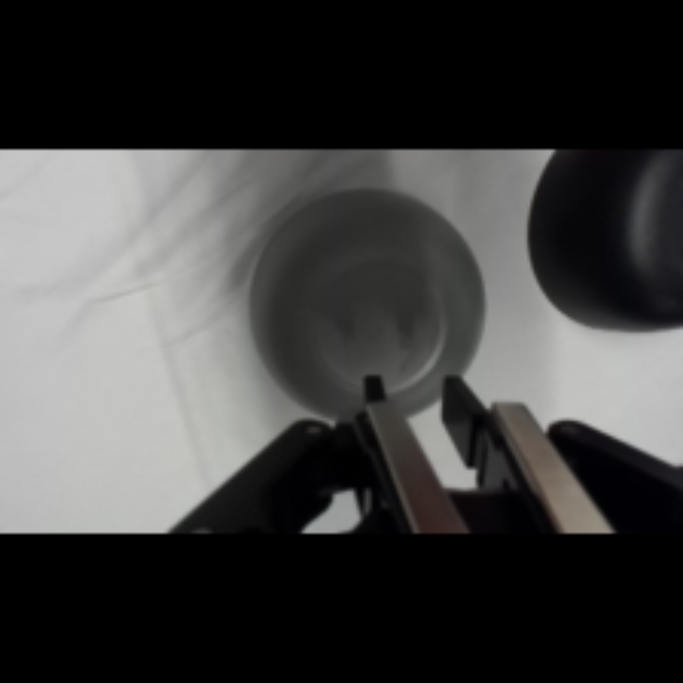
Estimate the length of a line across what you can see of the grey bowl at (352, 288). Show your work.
Actual size ≈ 15.7 cm
Opposite edges: (251, 307), (482, 298)
Size in pixels = sqrt((482 - 251)^2 + (307 - 298)^2) = 231 px
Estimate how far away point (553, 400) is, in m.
0.320
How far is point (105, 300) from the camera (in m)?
0.268
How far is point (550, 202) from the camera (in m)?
0.266
